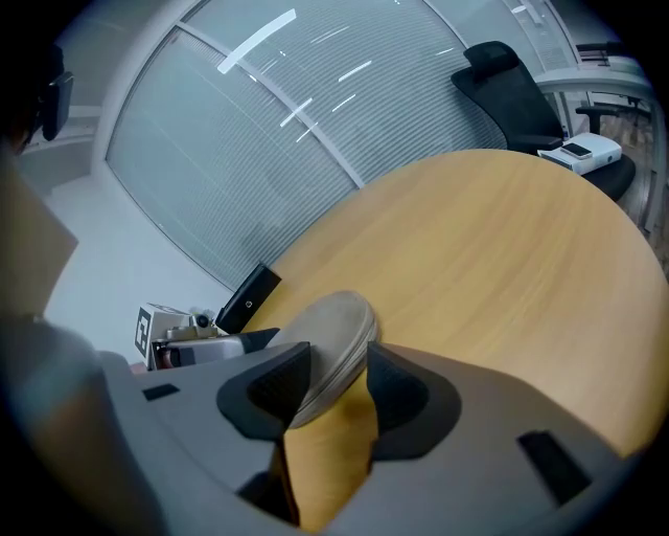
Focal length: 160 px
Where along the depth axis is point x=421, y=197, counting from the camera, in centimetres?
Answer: 25.1 cm
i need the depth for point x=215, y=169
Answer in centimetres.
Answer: 60.9 cm
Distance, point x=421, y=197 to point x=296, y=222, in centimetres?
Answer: 67.4 cm
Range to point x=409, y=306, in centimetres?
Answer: 14.2 cm
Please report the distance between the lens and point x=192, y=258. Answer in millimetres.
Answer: 835 mm
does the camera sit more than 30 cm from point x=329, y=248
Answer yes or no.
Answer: yes
